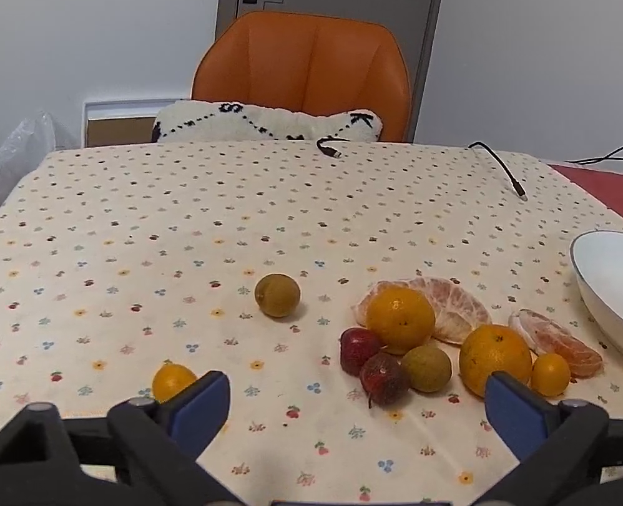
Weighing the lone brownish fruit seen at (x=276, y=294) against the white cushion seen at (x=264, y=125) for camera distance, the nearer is the lone brownish fruit.
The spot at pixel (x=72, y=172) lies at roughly eighteen inches from the camera.
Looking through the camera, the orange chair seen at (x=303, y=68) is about forty inches away.
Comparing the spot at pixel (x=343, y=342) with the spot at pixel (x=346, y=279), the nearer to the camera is the spot at pixel (x=343, y=342).
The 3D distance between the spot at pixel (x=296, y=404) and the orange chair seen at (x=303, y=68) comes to thirty-seven inches.
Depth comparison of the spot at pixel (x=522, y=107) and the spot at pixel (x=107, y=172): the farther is the spot at pixel (x=522, y=107).
